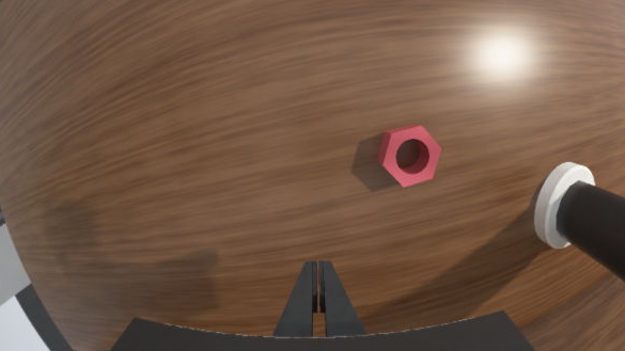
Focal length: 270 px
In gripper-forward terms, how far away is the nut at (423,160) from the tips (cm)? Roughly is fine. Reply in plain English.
In the gripper's forward direction, the gap from the tips to the nut at (423,160) measures 7 cm.

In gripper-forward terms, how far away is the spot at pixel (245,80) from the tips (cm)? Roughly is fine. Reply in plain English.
In the gripper's forward direction, the gap from the tips to the spot at pixel (245,80) measures 9 cm.

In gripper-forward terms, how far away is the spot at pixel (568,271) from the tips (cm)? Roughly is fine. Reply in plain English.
In the gripper's forward direction, the gap from the tips to the spot at pixel (568,271) measures 7 cm.

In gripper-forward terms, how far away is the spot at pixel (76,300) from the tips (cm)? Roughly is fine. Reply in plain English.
In the gripper's forward direction, the gap from the tips to the spot at pixel (76,300) measures 9 cm.

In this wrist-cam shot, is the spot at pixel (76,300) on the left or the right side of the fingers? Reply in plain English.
In the photo, the spot at pixel (76,300) is found to the left of the gripper.

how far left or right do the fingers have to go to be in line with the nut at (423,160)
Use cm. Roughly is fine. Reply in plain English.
Compared with the fingertips, the nut at (423,160) sits off to the side by 8 cm to the right.

